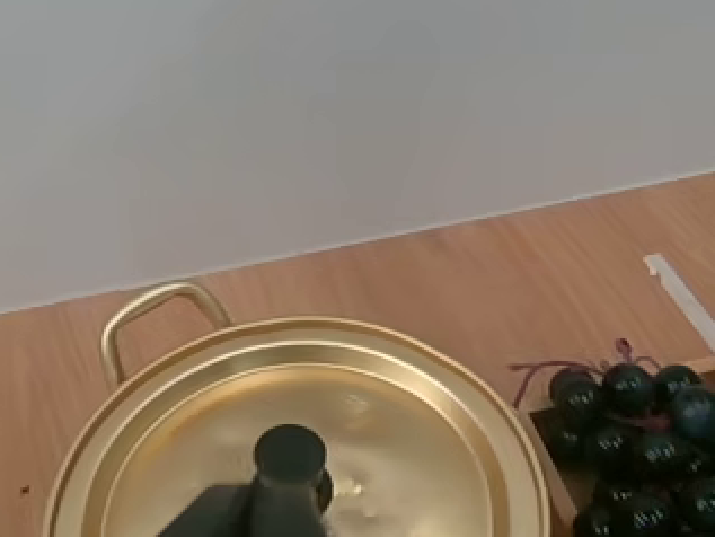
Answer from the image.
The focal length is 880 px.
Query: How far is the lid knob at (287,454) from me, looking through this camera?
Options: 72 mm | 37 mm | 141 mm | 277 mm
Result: 277 mm
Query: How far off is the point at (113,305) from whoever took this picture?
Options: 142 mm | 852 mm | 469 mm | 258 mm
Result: 469 mm
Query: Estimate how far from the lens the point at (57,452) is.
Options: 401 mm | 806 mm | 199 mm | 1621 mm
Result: 401 mm
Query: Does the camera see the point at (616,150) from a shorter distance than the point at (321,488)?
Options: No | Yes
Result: No
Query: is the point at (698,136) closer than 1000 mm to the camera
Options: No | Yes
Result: Yes
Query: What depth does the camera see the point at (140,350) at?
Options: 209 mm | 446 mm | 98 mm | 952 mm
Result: 446 mm
